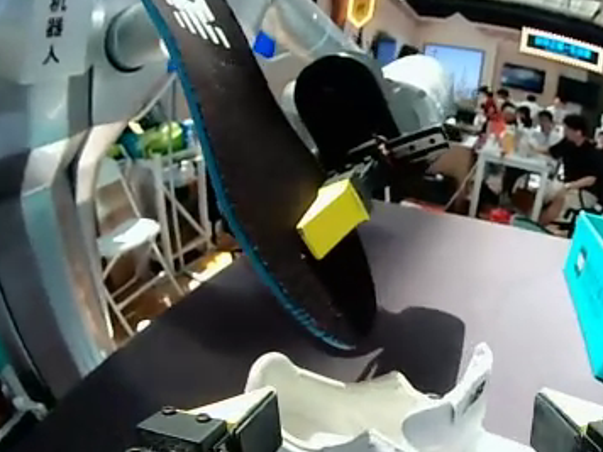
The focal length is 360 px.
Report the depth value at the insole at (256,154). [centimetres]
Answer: 17cm
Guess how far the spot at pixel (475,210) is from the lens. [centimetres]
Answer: 251cm
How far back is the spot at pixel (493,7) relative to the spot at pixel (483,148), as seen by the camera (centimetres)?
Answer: 295cm
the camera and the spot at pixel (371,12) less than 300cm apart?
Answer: no
